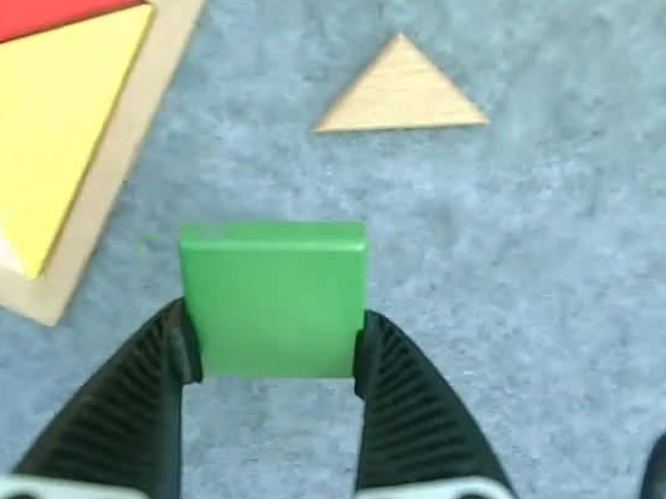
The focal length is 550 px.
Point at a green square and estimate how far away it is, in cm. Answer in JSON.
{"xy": [272, 294], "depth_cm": 11.2}
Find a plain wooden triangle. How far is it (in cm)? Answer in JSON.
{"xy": [400, 92], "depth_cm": 14.3}
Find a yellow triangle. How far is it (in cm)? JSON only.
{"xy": [35, 123], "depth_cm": 15.0}
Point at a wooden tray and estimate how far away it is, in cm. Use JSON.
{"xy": [166, 49], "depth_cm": 14.1}
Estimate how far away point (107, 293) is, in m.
0.185
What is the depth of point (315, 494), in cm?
22.4
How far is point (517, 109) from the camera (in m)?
0.154
